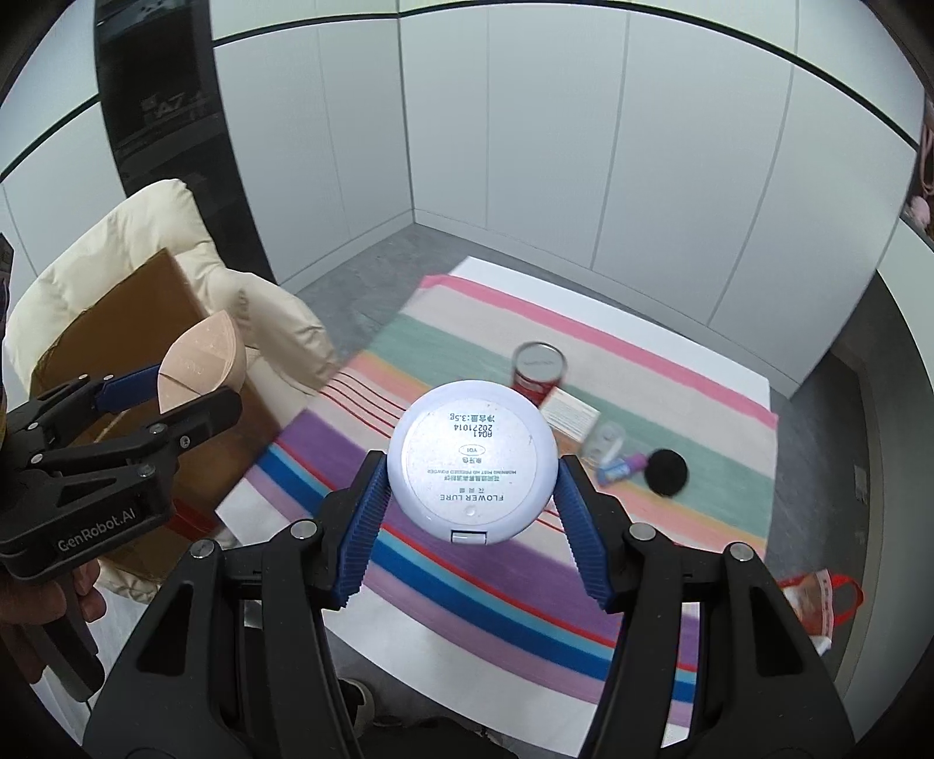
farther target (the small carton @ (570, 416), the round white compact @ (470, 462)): small carton
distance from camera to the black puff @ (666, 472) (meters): 0.328
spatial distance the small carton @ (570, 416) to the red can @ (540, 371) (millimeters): 56
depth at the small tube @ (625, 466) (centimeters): 33.0
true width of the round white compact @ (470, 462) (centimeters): 5.5
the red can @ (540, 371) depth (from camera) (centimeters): 35.9
